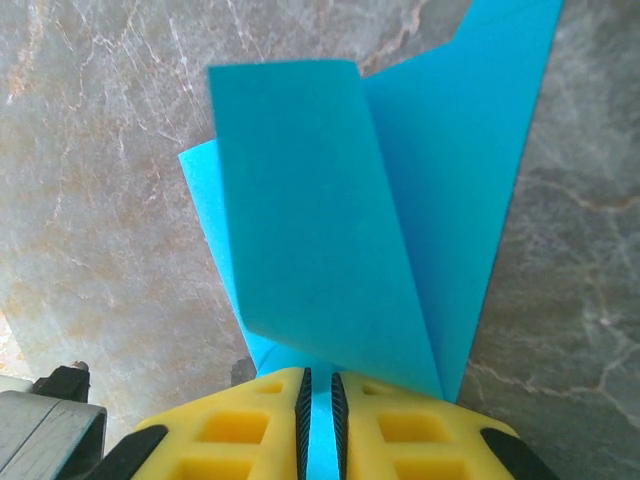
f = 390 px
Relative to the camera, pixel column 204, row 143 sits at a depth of 9.3 cm.
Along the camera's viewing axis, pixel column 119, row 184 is 13.3 cm out.
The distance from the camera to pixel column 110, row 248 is 16.0 cm.
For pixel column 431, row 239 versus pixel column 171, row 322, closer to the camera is pixel column 431, row 239.
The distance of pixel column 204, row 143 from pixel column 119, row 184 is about 5.8 cm.
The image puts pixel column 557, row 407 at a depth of 6.0 cm.
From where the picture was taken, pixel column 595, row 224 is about 4.9 cm away.
